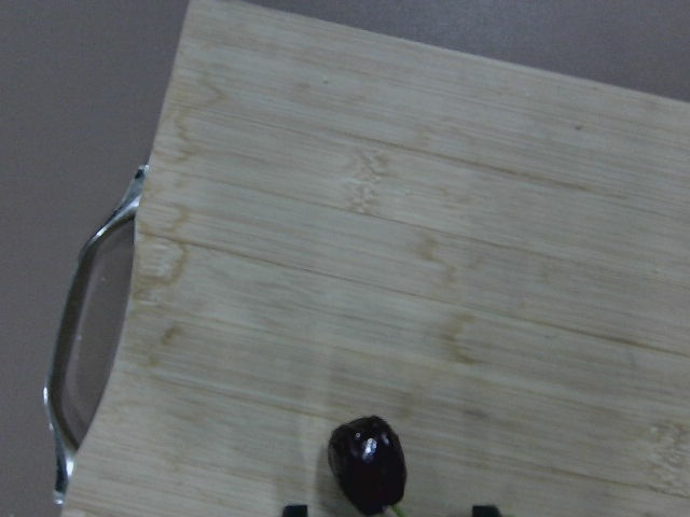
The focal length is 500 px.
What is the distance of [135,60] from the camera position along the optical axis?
18.5cm

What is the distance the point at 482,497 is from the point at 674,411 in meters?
0.07

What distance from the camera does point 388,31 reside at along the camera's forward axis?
0.617 feet

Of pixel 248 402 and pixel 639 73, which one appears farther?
pixel 639 73

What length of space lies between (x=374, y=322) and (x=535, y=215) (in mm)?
65

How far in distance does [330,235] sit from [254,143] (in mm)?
40

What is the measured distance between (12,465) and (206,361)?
81 mm

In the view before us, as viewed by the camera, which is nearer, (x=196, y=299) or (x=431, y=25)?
(x=196, y=299)

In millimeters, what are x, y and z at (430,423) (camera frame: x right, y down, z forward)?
(27, 54, 163)

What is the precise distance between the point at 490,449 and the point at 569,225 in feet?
0.26

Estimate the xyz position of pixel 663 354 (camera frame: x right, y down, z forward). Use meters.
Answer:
(0.106, 0.032, 0.167)

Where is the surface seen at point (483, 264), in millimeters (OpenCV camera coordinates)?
(45, 2, 167)

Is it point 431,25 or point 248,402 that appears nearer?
point 248,402

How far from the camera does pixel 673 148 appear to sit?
0.17 m

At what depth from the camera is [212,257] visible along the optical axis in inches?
6.53

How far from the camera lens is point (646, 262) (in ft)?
0.56

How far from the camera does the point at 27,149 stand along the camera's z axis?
18.1cm

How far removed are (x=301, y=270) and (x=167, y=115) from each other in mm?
70

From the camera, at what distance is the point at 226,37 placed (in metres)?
0.17

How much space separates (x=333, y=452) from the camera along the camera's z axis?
0.15 m

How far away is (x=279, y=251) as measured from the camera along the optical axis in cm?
16.6
